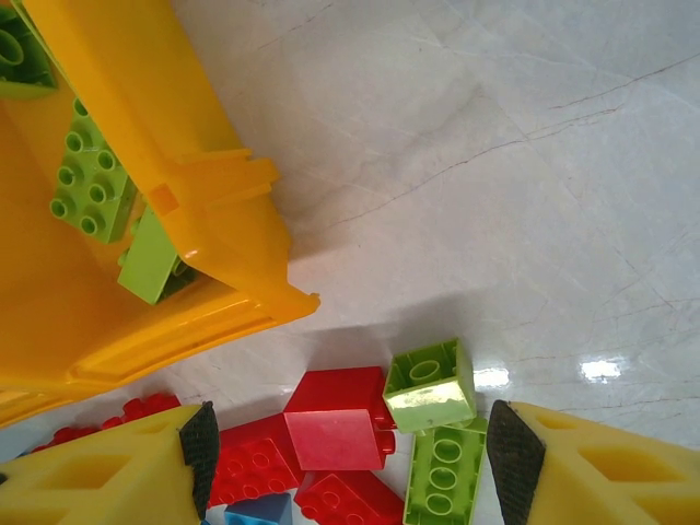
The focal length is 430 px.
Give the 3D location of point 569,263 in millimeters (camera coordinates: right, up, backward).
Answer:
(87, 0, -166)

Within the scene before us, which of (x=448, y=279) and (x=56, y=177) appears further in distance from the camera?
(x=56, y=177)

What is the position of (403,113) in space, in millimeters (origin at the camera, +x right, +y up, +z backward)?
(22, 57, -163)

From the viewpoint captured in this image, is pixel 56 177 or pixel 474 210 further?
pixel 56 177

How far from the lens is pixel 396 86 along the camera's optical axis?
0.526ft

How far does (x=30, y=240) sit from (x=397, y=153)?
0.531 feet

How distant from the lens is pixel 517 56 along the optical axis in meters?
0.148

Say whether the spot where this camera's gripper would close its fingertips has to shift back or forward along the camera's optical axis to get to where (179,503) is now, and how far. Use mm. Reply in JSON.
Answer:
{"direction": "back", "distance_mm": 19}

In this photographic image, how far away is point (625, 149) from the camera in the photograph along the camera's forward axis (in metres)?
0.149

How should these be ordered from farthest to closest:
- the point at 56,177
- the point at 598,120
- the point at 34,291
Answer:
the point at 56,177
the point at 34,291
the point at 598,120

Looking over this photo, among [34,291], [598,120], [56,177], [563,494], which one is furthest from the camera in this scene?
[56,177]

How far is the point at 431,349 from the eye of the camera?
18.9 centimetres

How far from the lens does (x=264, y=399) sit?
8.77 inches

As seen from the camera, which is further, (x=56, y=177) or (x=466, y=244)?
(x=56, y=177)

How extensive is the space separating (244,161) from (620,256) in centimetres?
14.4

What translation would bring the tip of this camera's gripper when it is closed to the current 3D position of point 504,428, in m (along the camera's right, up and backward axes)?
(0.030, 0.003, 0.008)

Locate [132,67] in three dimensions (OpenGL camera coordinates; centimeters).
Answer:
(-6.0, 5.5, -12.0)

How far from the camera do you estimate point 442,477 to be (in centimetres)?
20.1

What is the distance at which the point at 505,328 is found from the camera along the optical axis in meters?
0.180

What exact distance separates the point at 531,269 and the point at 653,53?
82mm

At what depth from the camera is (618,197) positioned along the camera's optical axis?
15.5 centimetres

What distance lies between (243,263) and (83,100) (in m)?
0.057

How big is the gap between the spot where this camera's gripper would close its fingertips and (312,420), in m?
0.094

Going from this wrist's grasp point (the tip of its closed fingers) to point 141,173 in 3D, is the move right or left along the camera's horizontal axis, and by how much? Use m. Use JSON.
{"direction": "left", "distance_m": 0.053}

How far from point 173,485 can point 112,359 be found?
0.411 feet

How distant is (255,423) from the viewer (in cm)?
22.6
